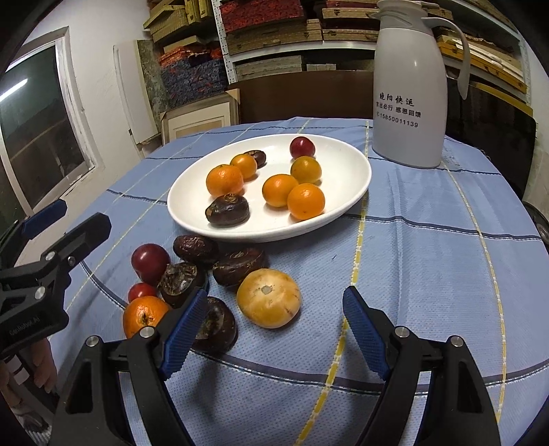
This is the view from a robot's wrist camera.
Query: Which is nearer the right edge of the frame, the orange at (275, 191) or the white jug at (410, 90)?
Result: The white jug
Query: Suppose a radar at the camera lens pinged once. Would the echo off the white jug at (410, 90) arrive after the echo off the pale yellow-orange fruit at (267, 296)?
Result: Yes
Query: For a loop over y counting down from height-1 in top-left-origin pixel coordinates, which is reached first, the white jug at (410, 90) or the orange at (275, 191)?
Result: The orange
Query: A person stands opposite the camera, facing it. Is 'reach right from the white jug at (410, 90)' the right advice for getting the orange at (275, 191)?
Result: Yes
